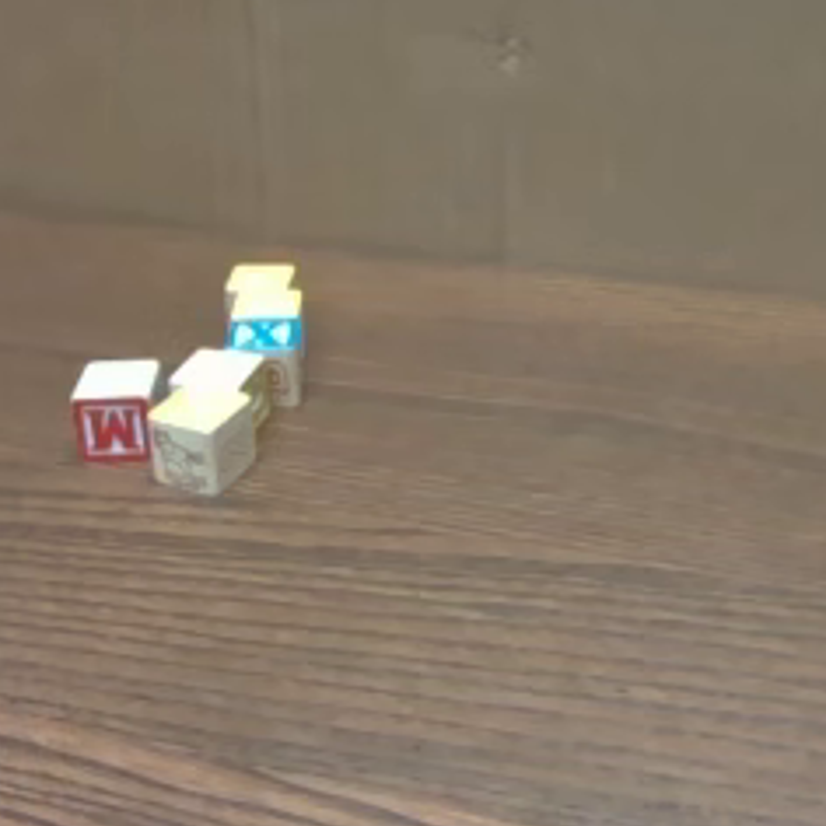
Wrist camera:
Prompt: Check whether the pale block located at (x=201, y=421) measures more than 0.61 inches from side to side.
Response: Yes.

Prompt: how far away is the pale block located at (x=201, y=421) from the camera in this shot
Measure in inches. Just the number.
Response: 17.1

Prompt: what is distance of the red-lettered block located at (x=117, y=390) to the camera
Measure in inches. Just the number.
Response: 17.9

